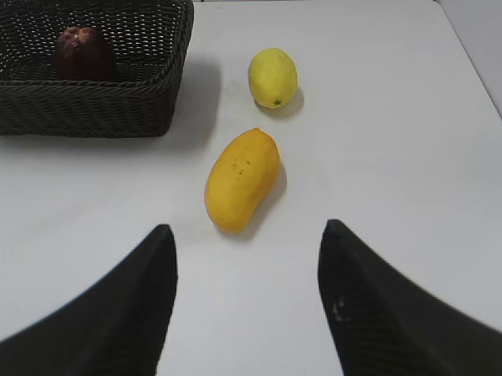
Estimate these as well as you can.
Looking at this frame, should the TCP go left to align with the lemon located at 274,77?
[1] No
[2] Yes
[1] No
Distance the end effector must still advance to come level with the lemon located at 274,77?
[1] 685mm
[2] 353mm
[2] 353mm
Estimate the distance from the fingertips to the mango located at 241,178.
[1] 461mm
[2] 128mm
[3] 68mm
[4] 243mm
[4] 243mm
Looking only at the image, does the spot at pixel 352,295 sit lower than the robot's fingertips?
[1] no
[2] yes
[2] yes
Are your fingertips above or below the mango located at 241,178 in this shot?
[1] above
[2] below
[2] below
